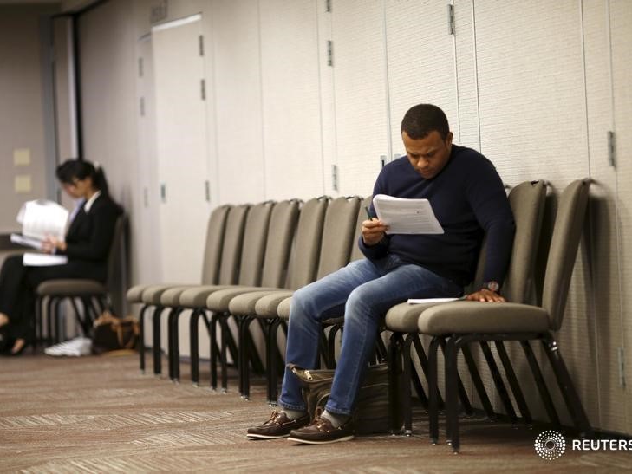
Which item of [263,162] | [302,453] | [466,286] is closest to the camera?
[302,453]

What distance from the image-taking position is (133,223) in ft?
53.1

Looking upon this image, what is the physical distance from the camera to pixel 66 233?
15918mm

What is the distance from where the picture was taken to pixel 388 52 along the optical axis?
1016 cm

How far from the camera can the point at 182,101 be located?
14.2m

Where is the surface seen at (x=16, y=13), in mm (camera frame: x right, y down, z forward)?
(-2576, -1921, 17703)

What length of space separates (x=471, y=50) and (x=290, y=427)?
1.97 m

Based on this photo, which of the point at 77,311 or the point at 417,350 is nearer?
the point at 417,350

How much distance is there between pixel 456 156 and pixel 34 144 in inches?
400

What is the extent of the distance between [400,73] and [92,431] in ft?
8.04

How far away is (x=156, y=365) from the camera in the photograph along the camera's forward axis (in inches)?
488

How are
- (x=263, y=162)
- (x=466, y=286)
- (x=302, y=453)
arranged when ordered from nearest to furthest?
(x=302, y=453) → (x=466, y=286) → (x=263, y=162)

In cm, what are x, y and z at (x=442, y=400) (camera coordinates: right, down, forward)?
(58, 76, 954)

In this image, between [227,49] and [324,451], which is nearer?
[324,451]

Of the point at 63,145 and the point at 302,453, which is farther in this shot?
the point at 63,145

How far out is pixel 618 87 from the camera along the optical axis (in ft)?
24.3

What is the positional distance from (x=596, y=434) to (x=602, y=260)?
66cm

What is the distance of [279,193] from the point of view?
12095 mm

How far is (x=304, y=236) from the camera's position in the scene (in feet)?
35.1

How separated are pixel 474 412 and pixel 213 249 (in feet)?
12.6

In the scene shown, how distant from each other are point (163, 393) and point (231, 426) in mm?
2250

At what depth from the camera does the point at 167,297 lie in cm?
1175

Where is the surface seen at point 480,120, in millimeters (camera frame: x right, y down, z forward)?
(717, -506, 8984)
